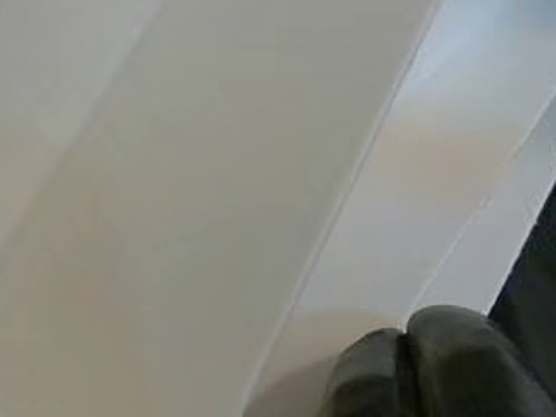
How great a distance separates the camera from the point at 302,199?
8.8 cm

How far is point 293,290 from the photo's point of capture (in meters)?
0.08

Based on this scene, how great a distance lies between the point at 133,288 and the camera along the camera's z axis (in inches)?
3.48

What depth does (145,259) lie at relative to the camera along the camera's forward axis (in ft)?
0.29

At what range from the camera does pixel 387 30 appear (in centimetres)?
9.4
